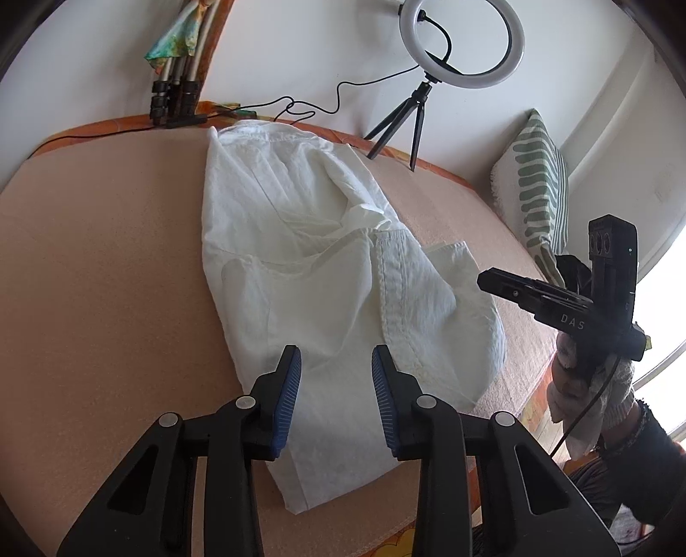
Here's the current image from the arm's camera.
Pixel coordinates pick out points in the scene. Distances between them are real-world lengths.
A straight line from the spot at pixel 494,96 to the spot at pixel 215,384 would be 89 centimetres long.
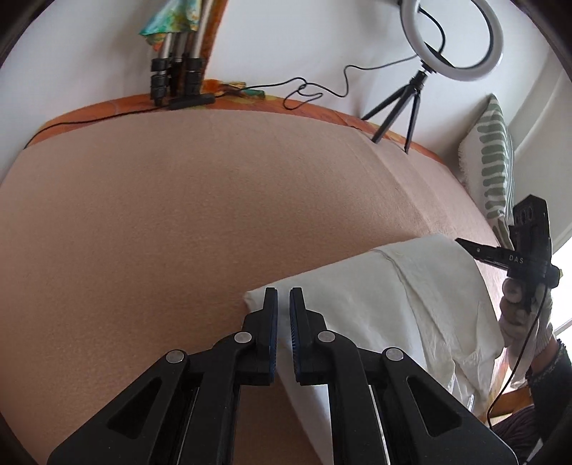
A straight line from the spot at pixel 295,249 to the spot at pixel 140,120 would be 26 centimetres long.
